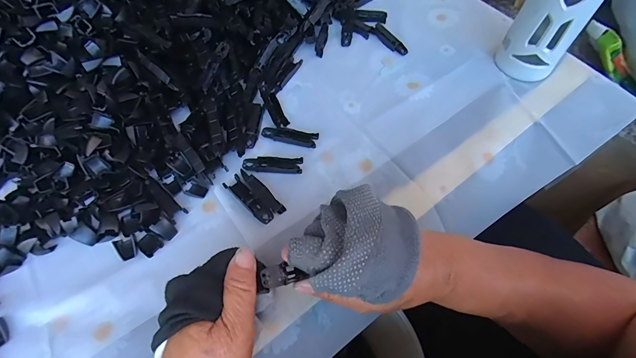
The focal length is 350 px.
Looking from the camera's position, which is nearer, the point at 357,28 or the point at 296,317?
the point at 296,317

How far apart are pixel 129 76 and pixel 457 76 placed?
1.275 ft

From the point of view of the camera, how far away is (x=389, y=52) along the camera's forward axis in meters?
0.473

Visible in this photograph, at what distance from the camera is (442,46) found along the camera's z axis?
0.471m

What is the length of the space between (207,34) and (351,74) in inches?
7.44

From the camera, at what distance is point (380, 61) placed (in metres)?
0.467

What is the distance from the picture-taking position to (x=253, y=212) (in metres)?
0.353

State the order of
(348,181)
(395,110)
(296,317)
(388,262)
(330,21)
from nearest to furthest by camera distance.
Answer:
1. (388,262)
2. (296,317)
3. (348,181)
4. (395,110)
5. (330,21)

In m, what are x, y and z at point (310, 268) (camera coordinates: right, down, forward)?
(-0.005, 0.060, 0.236)

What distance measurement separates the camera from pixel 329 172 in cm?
38.4

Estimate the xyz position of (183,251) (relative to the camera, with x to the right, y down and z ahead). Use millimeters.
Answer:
(-130, 70, 338)

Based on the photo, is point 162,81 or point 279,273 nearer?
point 279,273

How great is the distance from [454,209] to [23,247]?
41.9 centimetres

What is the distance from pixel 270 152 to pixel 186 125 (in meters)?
0.094

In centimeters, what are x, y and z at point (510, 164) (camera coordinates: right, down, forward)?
(22.2, -1.7, 40.2)

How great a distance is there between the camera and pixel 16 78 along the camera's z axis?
370mm

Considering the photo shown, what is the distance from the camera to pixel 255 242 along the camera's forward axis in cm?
34.2

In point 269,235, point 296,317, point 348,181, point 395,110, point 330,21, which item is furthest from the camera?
point 330,21

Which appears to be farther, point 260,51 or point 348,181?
point 260,51

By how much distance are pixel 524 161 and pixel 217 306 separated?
36.9 cm

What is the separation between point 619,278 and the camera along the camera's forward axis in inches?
11.80

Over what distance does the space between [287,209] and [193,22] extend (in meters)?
0.262

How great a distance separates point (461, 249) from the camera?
10.87 inches
